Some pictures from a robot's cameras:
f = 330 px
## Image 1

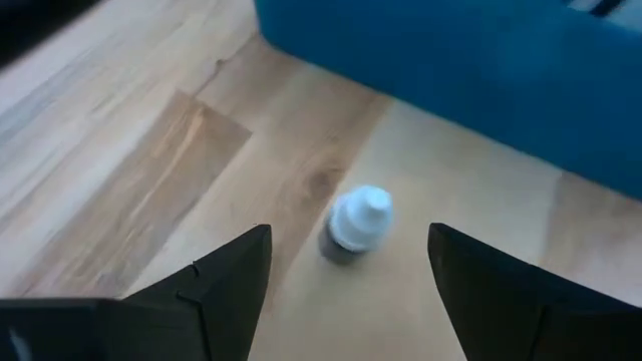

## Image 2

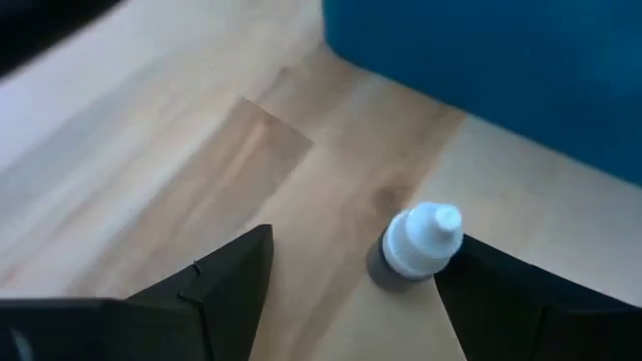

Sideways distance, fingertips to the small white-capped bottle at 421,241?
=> Right 1.6 cm
